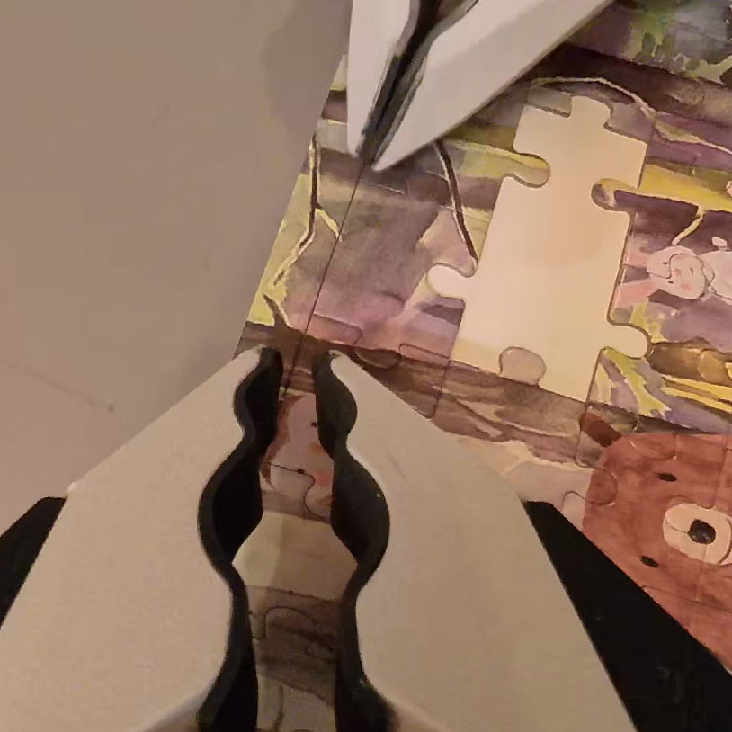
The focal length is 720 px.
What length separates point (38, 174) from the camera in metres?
0.161

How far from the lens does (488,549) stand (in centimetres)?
8.8

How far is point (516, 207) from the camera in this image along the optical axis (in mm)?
176

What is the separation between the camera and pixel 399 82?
150mm

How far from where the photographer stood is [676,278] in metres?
0.176

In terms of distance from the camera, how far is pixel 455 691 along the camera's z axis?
0.227 ft

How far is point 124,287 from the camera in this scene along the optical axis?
15.6 centimetres

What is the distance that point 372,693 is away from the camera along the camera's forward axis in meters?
0.069
